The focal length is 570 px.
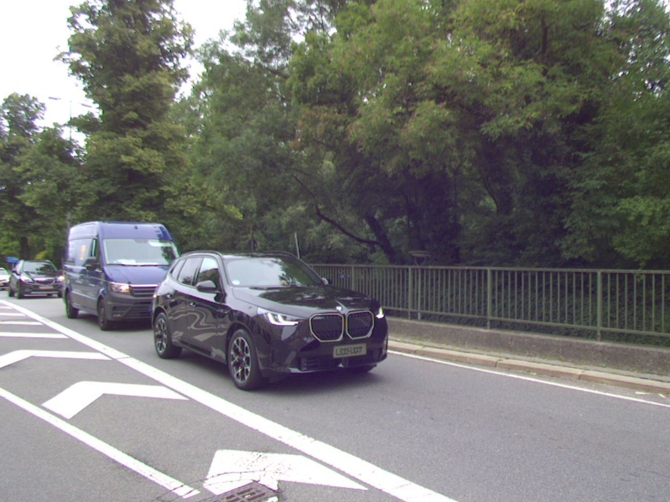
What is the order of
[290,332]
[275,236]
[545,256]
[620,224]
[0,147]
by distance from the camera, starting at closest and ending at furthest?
[290,332], [620,224], [545,256], [0,147], [275,236]

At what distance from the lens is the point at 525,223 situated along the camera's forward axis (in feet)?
52.8

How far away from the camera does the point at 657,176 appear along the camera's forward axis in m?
12.0

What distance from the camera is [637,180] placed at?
12.8 metres

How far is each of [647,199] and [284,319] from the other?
9056mm

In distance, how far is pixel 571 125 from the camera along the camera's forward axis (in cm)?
1458

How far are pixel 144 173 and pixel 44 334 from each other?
26902 millimetres

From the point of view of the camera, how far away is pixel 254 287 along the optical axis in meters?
8.81

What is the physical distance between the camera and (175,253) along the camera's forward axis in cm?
1460

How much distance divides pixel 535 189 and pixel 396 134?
445cm

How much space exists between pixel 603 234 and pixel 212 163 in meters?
13.7

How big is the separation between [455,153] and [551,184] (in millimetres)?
3833

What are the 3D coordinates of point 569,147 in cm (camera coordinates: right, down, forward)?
(577, -246, 1352)

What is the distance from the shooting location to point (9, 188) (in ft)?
162

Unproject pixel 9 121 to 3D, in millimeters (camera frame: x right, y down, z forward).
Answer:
(-28117, -10941, 51689)

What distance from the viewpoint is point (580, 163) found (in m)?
14.6

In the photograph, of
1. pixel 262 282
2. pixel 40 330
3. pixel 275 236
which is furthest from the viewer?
pixel 275 236

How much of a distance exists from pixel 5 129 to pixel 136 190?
2568cm

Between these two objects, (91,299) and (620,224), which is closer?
(620,224)

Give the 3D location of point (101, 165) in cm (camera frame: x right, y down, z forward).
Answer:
(-1358, -485, 3436)

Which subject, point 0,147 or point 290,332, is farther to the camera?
point 0,147

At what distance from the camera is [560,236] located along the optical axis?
1459cm

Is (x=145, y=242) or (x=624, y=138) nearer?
(x=624, y=138)
